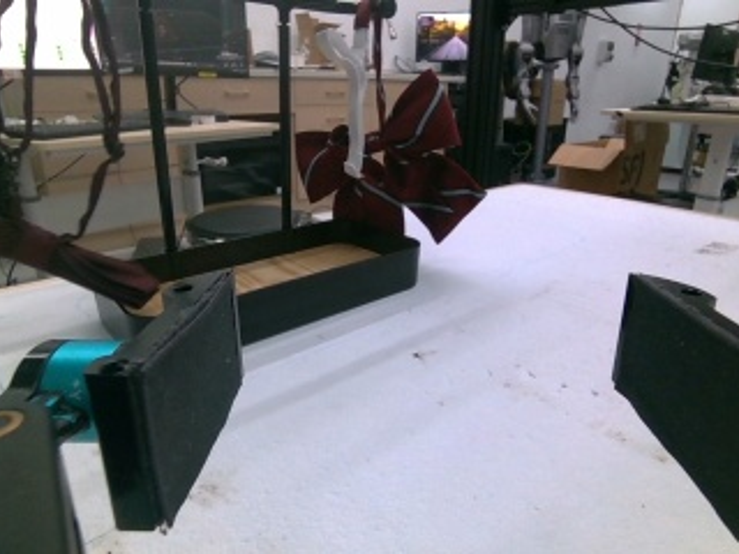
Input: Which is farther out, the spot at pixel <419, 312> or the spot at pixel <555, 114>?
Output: The spot at pixel <555, 114>
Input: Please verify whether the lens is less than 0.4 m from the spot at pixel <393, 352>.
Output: Yes
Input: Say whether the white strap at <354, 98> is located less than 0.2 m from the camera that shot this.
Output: No
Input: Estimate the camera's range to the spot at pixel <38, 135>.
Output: About 1.257 m
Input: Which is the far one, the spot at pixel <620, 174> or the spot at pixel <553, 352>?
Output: The spot at pixel <620, 174>
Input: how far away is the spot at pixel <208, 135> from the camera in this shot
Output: About 1.503 m
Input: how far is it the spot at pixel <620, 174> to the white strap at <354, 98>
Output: About 2.182 m
